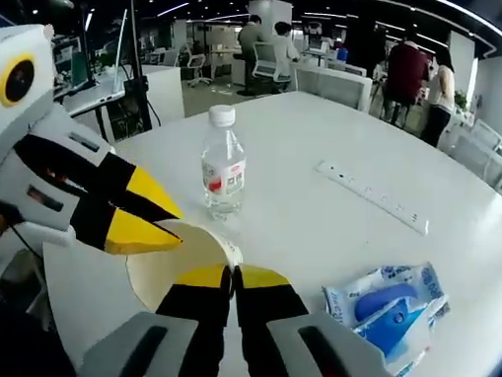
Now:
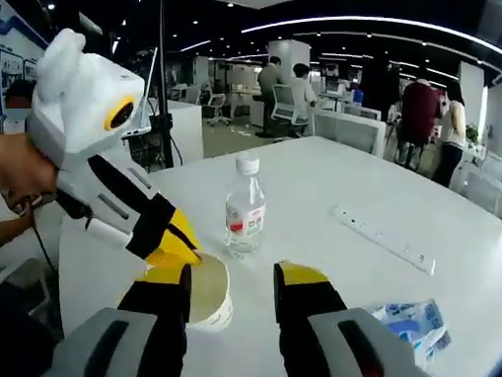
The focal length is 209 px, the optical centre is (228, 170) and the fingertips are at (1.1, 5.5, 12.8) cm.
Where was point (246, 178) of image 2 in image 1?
[221, 131]
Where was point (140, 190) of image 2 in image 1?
[84, 158]
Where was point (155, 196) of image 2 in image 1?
[104, 160]
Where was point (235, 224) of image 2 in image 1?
[213, 183]
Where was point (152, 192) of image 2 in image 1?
[100, 156]
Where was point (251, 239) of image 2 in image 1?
[231, 198]
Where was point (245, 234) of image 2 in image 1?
[224, 193]
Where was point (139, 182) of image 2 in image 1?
[83, 147]
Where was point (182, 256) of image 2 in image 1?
[147, 241]
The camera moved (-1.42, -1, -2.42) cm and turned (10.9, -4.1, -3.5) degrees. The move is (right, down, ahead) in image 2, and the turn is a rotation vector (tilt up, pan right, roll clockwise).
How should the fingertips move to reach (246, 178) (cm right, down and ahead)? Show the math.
Match in image 1: (221, 131)
Lens distortion: small
With the camera's turn undone = (221, 131) rotated by (-10.9, 4.1, 3.5) degrees = (237, 171)
Parallax in x = 237 − 246 = -9 px, too small to triangulate
Depth ≈ 28.8 cm
Right of the camera = (x − centre x) × depth / focal length = (246 − 228) × 28.8 / 209 = 2.5 cm
Down from the camera = (y − centre y) × depth / focal length = (178 − 170) × 28.8 / 209 = 1.1 cm
Offset = (right, down, depth) − fingertips = (2.5, 1.1, 28.8) − (1.1, 5.5, 12.8) = (1.4, -4.4, 16.0) cm
Between the fingers? no
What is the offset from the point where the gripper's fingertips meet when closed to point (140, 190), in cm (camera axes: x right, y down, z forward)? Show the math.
Match in image 1: (84, 158)
Lens distortion: too large to triangulate
Depth ≈ 15.7 cm
Right of the camera ≈ -7.0 cm
Down from the camera ≈ 1.7 cm
Offset = (right, down, depth) − fingertips = (-7.0, 1.7, 15.7) − (1.1, 5.5, 12.8) = (-8.1, -3.8, 2.9) cm
Between the fingers? no
